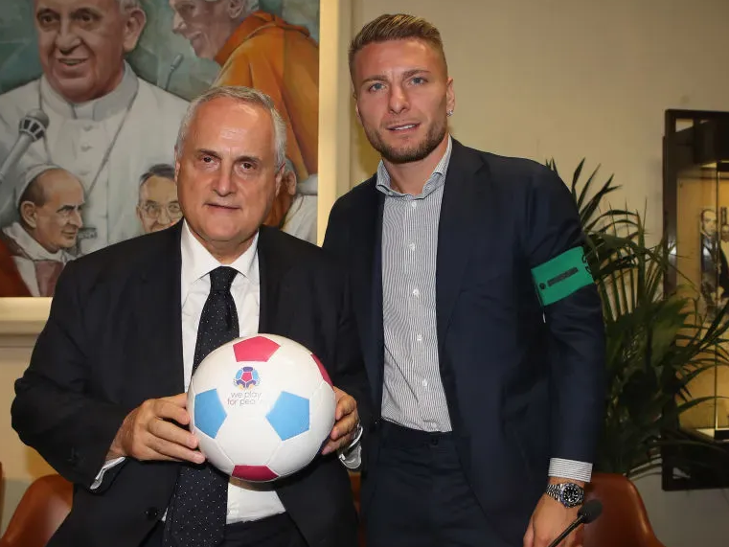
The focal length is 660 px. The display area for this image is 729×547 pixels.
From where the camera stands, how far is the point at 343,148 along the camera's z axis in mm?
3125

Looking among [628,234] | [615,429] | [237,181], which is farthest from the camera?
[628,234]

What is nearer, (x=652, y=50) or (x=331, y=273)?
(x=331, y=273)

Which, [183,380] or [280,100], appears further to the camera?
[280,100]

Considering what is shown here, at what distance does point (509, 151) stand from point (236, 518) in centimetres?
238

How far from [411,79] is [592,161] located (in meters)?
1.84

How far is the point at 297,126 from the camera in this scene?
122 inches

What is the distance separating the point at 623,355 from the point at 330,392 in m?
1.90

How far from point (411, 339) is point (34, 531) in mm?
1676

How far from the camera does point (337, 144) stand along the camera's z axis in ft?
10.2

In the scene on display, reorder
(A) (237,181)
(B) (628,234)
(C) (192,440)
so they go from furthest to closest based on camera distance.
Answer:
(B) (628,234) > (A) (237,181) > (C) (192,440)

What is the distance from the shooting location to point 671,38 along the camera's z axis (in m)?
3.41

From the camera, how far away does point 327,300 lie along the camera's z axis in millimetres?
1727

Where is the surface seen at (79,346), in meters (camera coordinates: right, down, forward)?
(-0.67, 0.17, 1.57)

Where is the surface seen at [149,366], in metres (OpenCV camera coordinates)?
(-0.50, 0.21, 1.54)

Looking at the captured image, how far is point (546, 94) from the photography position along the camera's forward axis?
3333 millimetres

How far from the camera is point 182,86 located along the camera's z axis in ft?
9.93

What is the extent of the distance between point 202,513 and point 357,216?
0.98 metres

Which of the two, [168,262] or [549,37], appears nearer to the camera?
[168,262]

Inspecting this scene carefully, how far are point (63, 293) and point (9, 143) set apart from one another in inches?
68.1

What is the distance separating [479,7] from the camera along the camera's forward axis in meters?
3.26

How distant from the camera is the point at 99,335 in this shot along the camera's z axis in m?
1.57

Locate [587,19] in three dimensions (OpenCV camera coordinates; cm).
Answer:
(113, -129, 334)
